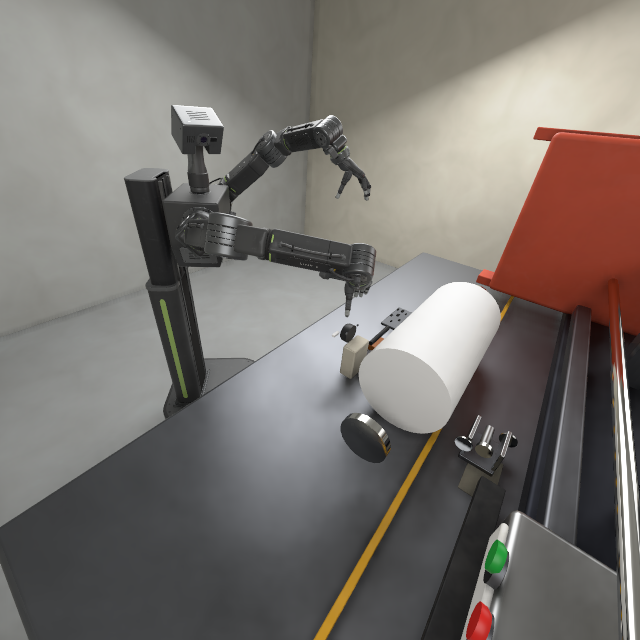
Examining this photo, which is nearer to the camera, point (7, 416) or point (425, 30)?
point (7, 416)

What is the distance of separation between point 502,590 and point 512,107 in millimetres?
3096

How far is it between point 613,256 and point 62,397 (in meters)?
2.675

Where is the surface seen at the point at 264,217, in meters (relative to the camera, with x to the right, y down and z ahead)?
(-0.642, -1.185, 3.576)

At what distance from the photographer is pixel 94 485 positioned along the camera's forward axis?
63.7 centimetres

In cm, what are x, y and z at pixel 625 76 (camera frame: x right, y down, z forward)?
(198.4, -158.1, 200.8)

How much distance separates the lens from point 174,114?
86.7 centimetres

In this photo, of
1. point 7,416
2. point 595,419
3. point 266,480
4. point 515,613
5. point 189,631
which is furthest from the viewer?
point 7,416

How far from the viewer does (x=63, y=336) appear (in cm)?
218.0

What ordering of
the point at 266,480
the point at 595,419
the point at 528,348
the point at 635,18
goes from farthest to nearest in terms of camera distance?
the point at 635,18 > the point at 528,348 > the point at 595,419 > the point at 266,480

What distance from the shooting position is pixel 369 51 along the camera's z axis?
9.397 ft

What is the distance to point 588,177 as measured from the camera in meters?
1.066

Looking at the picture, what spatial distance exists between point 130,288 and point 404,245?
2740 mm

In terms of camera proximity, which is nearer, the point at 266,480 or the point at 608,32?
the point at 266,480

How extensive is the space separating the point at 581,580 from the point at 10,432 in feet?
7.333

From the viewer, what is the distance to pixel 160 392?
6.014ft

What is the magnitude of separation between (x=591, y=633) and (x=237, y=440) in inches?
25.99

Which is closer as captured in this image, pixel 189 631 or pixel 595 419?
pixel 189 631

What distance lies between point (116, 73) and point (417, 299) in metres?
2.451

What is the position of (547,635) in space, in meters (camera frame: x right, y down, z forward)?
(0.291, 0.404, 0.396)

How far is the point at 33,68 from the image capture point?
69.29 inches

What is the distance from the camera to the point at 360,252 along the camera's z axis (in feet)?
2.114

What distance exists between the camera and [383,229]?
3501mm
